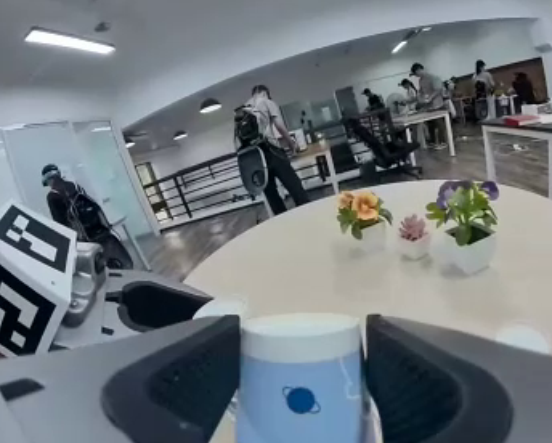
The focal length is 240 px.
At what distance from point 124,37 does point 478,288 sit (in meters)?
4.90

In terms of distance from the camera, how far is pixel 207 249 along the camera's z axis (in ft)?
10.01

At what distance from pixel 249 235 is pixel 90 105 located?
4.33 m

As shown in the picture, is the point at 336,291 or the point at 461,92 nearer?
the point at 336,291

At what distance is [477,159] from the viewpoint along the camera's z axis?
8.463 feet

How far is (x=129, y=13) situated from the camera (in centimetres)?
255.4

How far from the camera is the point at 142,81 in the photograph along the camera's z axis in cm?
344.5

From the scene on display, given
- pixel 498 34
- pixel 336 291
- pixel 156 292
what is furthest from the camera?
pixel 498 34

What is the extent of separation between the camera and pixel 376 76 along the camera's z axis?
4.06m

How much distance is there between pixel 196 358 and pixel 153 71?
14.922 feet

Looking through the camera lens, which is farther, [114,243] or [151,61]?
[151,61]

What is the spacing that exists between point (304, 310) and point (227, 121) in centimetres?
481.3

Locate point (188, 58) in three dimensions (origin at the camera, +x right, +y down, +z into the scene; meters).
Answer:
(-1.415, -2.485, 3.217)

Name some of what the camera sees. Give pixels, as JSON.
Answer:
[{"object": "upside-down blue cup", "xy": [299, 427]}]

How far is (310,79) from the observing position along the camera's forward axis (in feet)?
13.96

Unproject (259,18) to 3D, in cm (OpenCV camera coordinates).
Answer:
(-31.3, -292.8, 284.8)

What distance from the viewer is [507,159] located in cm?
225.8

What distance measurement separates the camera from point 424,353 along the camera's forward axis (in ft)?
0.22
